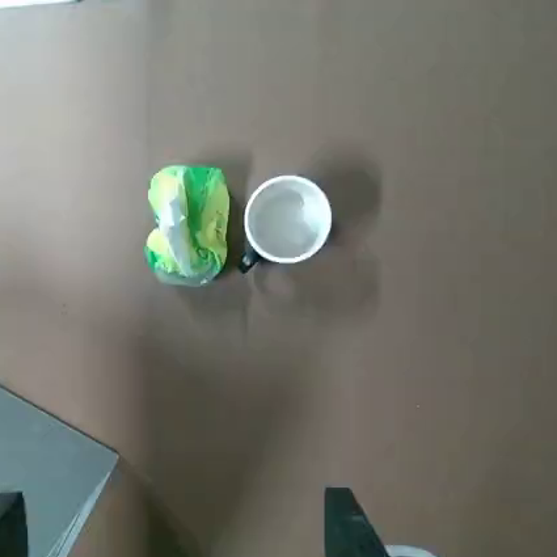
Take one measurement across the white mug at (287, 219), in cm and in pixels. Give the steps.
True size ≈ 10.5 cm
Opposite edges: (284, 262), (291, 174)
Size in the image = √((291 − 284)² + (262 − 174)²) = 88 px
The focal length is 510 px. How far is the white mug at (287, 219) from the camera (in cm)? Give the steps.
Distance from the camera = focal length × true size / size in the image = 510 × 10.5 / 88 = 60.9 cm
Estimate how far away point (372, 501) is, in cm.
66.5
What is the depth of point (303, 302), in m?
0.649
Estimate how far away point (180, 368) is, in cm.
67.4
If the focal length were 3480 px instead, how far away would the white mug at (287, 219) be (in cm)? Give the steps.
Distance from the camera = focal length × true size / size in the image = 3480 × 10.5 / 88 = 415.2 cm
